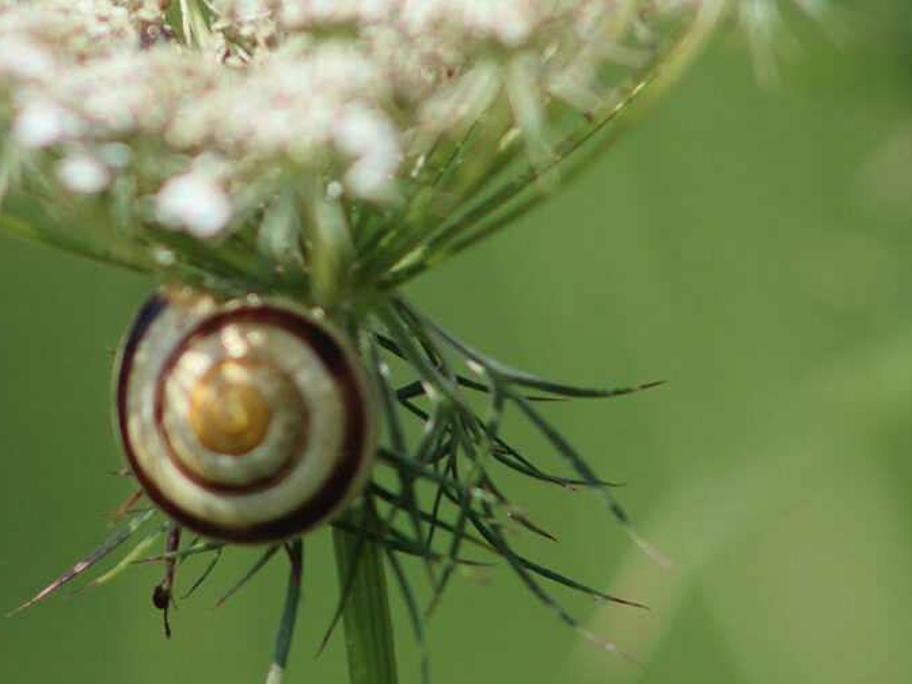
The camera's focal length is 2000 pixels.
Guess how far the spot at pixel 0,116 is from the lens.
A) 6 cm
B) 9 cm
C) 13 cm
C
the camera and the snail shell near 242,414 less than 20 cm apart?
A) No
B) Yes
B
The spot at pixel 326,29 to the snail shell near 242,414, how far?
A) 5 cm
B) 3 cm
B
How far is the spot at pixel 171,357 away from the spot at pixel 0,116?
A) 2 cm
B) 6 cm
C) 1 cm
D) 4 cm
A
